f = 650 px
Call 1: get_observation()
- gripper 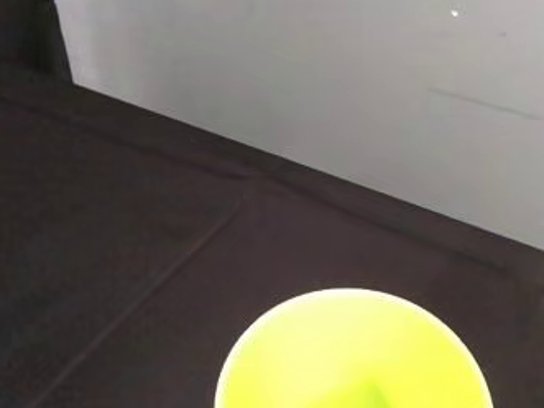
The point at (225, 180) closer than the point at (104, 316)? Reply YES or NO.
NO
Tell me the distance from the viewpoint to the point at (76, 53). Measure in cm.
104.8
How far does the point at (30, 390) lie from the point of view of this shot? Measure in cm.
36.1
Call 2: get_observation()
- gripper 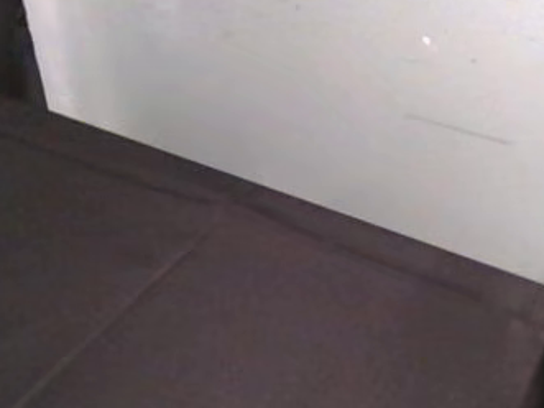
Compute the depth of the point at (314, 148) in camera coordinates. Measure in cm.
82.2
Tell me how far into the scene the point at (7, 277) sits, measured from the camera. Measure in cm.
44.2
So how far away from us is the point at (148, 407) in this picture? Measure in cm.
35.5
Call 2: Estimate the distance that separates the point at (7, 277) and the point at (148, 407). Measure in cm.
15.4
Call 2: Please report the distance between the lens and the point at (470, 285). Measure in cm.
43.1
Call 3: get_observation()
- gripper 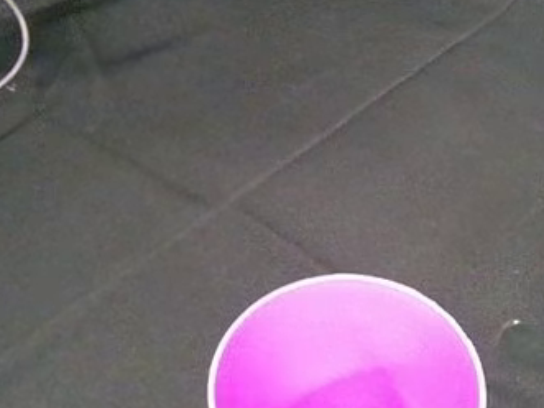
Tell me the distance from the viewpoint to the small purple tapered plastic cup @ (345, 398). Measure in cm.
19.7
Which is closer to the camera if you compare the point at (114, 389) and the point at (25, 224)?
point at (114, 389)
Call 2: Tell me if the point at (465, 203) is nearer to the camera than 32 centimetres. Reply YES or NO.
NO
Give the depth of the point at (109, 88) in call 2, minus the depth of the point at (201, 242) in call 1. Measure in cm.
52.5
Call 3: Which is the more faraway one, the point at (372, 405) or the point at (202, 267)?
point at (202, 267)
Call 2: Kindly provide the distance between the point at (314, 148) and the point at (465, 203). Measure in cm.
20.1
